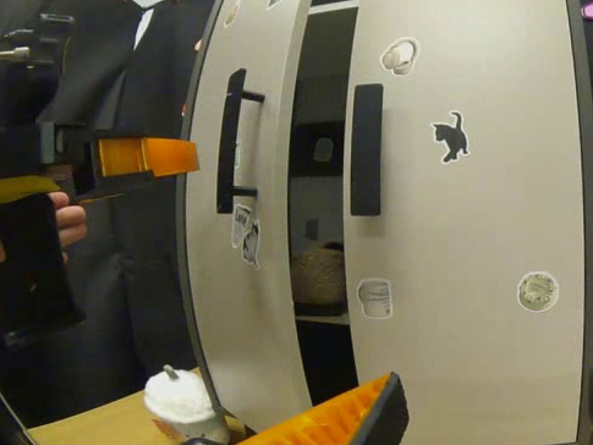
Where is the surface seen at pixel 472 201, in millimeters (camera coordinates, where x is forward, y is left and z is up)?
(358, -174, 24)

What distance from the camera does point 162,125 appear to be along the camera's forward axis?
42.89 inches

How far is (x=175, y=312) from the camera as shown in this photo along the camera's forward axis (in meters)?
1.021

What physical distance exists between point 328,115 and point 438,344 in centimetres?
58.5

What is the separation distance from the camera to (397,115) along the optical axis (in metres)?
0.395

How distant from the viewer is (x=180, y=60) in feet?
3.592

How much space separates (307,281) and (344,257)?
69mm

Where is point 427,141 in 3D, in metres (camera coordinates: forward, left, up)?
(0.379, -0.133, 0.096)

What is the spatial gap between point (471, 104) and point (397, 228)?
0.547 ft

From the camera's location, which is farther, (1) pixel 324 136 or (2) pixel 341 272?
(1) pixel 324 136

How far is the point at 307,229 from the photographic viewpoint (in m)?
0.831

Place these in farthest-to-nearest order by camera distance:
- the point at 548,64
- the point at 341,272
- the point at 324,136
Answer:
the point at 324,136 > the point at 341,272 > the point at 548,64

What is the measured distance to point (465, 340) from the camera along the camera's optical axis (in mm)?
364

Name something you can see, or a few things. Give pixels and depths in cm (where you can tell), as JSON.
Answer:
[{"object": "brown fuzzy shoe", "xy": [317, 276], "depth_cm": 46.3}, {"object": "pale shoe cabinet", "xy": [487, 232], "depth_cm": 35.1}, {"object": "white lidded cup", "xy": [184, 402]}]

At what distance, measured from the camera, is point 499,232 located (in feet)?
1.132

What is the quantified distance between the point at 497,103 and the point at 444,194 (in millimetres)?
124

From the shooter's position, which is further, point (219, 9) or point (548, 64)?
point (219, 9)

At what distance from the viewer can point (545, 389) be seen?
1.061ft
